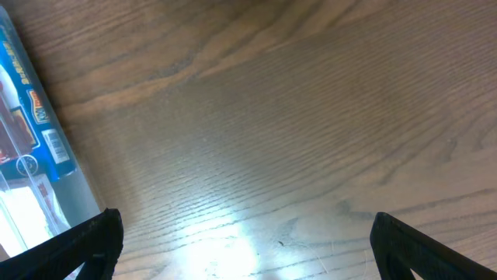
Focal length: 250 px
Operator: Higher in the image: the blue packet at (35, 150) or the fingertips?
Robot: the blue packet at (35, 150)
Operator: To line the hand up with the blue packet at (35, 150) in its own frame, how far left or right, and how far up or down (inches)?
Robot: 7.9 inches left; 1.5 inches down
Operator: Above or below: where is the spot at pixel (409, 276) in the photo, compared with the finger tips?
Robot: below
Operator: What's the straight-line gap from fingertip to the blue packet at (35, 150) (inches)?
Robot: 9.7 inches
